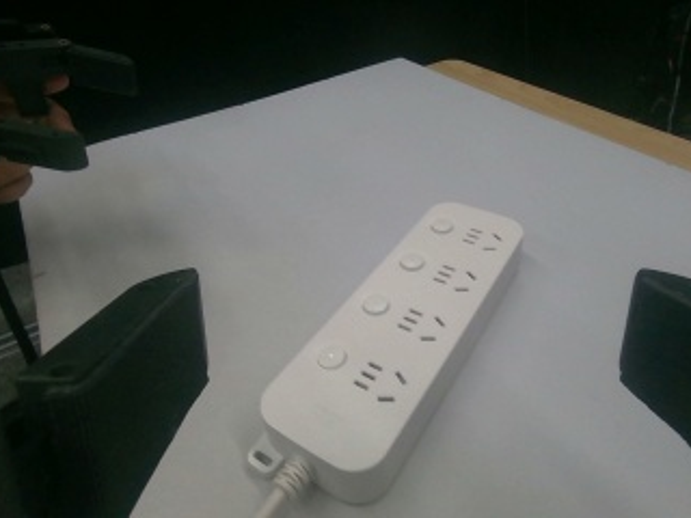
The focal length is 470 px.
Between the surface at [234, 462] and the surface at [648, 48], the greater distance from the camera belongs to the surface at [648, 48].
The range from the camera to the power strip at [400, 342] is 24.8 centimeters.
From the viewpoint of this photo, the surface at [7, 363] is 122.3 centimeters away.
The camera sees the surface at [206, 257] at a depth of 36.3 centimeters.
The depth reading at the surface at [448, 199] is 40.3 centimeters.
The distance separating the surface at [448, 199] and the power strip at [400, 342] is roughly 19.2 centimeters.
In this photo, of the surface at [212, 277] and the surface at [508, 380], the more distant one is the surface at [212, 277].
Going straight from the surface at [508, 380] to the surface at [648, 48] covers 209.1 centimeters.
